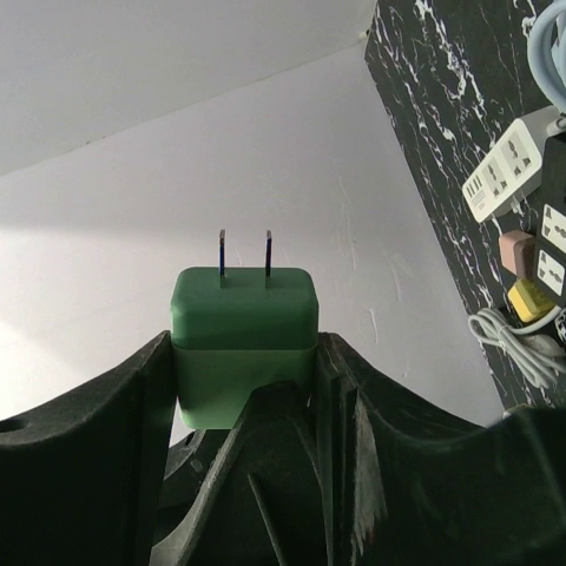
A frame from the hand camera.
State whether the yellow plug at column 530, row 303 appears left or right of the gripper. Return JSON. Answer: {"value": "right"}
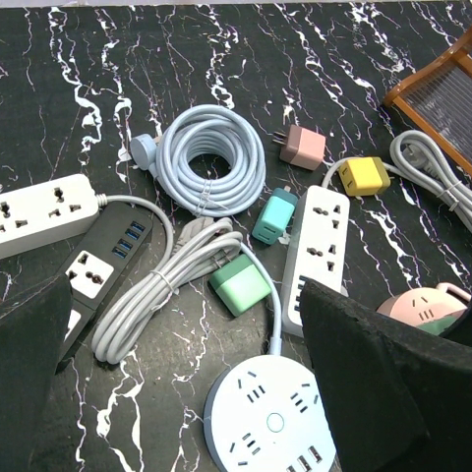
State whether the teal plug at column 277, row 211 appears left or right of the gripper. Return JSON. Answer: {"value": "right"}
